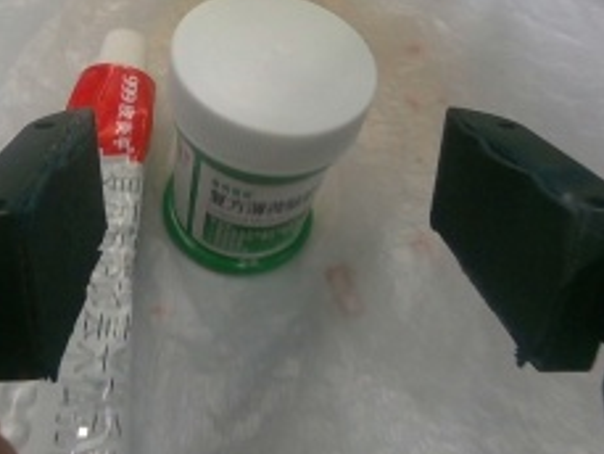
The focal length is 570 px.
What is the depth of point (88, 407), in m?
0.11
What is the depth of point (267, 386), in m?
0.12
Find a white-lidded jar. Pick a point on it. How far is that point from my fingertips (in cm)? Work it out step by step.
Where the fingertips would meet: pixel (265, 163), depth ≈ 10.8 cm
White-lidded jar: pixel (272, 77), depth ≈ 10.6 cm
Ahead = object depth - fingertip depth = 10.6 - 10.8 = -0.2 cm
Right of the fingertips ≈ 0.1 cm
Down from the fingertips ≈ -1.6 cm
Distance = sqrt(ahead^2 + right^2 + down^2) = sqrt((-0.2)^2 + 0.1^2 + (-1.6)^2) = 1.6 cm
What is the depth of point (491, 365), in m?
0.14
